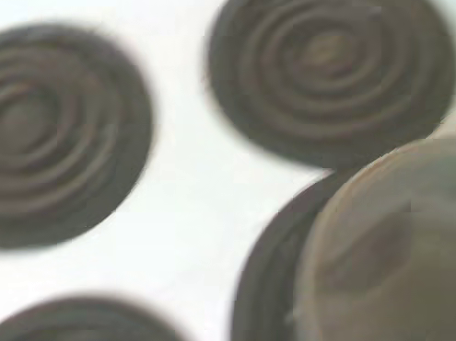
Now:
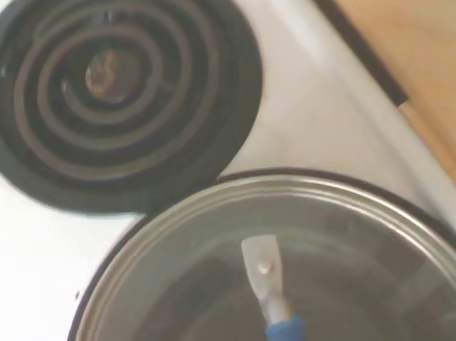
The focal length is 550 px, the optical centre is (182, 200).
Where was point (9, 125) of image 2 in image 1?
[234, 73]
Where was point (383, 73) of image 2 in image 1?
out of view
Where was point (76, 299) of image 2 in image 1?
[265, 226]
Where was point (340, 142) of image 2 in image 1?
out of view
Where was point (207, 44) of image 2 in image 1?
[423, 45]
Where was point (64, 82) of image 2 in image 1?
[289, 49]
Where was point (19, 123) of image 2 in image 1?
[243, 73]
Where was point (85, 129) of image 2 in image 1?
[299, 90]
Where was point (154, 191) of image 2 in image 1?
[351, 155]
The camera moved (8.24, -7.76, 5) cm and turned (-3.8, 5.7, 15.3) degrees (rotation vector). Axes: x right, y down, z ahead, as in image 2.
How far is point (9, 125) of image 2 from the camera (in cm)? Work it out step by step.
In image 1: (234, 73)
Lens distortion: small
With the camera's turn undone = (234, 73) rotated by (3.8, -5.7, -15.3) degrees = (139, 32)
Parallax in x = 139 - 9 = 130 px
Pixels from centre = 139 - 182 = -43 px
Depth = (focal length * move right - pixels from centre * move ahead) / parallax = (550 * 8.24 - (-43) * 5) / 130 = (4532 - (-215)) / 130 = 4747 / 130 = 36.5 cm
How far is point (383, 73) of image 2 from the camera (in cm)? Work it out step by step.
In image 1: out of view, so can't triangulate
Estimated depth ~ 36.4 cm
